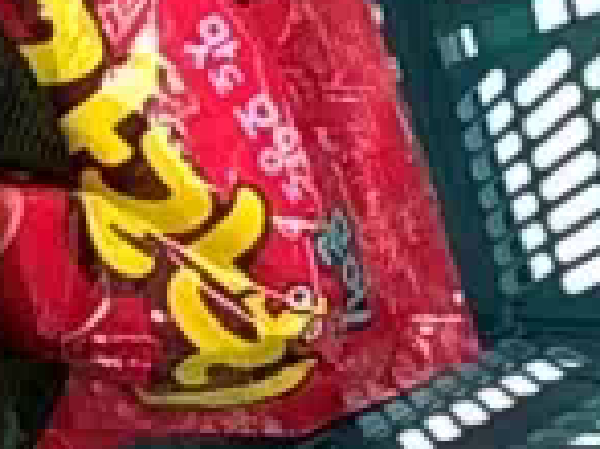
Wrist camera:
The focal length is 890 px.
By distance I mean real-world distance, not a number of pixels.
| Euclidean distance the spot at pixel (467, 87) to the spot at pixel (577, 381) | 9.4 cm |
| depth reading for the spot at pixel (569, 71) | 22.9 cm |
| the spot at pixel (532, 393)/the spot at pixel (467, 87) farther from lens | The spot at pixel (467, 87) |
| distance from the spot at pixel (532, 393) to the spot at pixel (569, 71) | 8.5 cm |
